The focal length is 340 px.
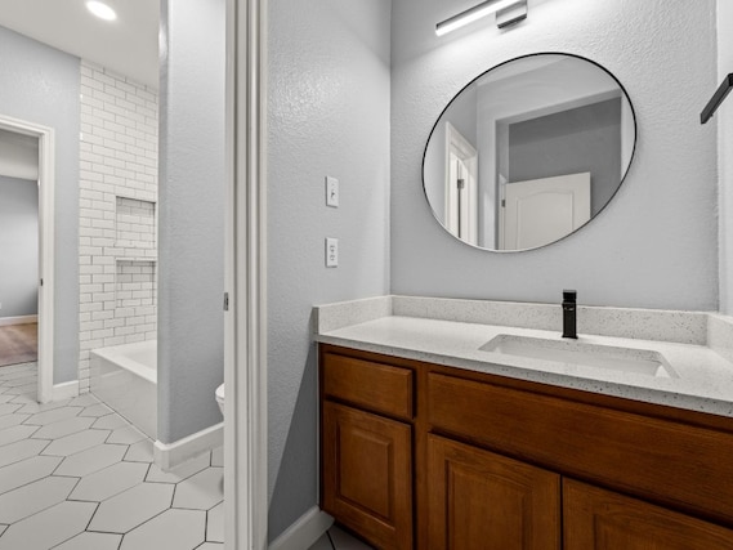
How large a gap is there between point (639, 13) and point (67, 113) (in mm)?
3736

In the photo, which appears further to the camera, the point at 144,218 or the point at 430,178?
the point at 144,218

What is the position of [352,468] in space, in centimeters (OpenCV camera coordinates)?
(-5, 72, 127)

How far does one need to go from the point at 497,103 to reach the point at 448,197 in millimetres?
469

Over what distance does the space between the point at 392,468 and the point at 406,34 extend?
81.2 inches

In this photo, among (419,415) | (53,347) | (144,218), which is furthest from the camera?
(144,218)

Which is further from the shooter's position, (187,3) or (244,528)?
(187,3)

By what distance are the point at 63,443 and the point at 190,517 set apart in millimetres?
1186

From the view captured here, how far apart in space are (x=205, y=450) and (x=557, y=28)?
2.75 metres

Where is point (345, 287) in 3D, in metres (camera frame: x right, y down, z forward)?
(-0.09, 0.06, 1.55)

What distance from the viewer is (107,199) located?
115 inches

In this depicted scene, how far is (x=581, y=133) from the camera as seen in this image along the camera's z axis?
1428 mm

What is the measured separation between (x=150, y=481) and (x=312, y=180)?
66.2 inches

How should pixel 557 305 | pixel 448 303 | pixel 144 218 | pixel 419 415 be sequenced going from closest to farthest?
pixel 419 415, pixel 557 305, pixel 448 303, pixel 144 218

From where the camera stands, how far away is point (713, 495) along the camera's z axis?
70 centimetres

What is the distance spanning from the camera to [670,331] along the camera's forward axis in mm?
1222

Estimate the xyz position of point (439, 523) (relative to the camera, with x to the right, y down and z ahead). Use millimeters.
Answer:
(228, 775, 1068)

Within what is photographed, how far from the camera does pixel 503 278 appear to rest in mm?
1578

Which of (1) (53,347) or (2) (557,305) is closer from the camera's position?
(2) (557,305)

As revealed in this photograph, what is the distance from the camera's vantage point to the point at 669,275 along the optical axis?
4.12 ft

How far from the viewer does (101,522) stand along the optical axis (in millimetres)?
1403

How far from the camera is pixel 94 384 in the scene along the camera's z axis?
275 cm

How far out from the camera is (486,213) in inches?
63.7
